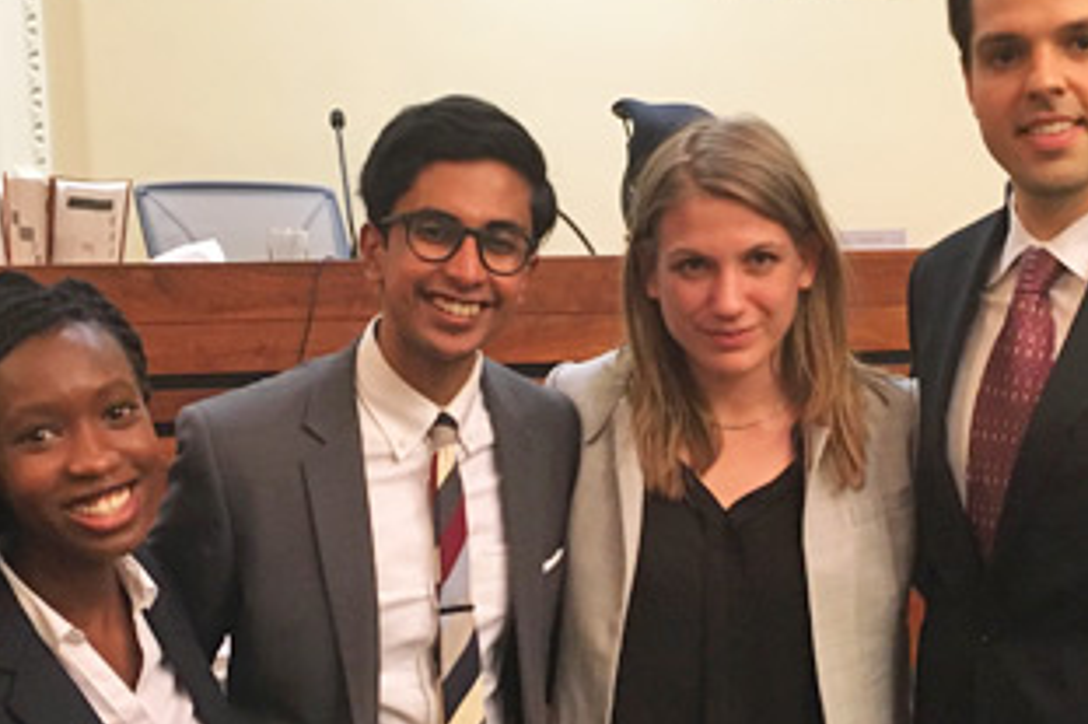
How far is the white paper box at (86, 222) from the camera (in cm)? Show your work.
Edges: (90, 180), (90, 264)
Actual size ≈ 16.3 cm
Size in the image = 264 - 180 = 84 px
Focal length ≈ 1280 px
Depth = focal length * actual size / size in the image = 1280 * 16.3 / 84 = 248.4 cm
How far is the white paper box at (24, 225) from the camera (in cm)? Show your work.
Edges: (26, 172), (26, 267)
Actual size ≈ 18.1 cm
Size in the image = 267 - 172 = 95 px
Depth = focal length * actual size / size in the image = 1280 * 18.1 / 95 = 243.9 cm
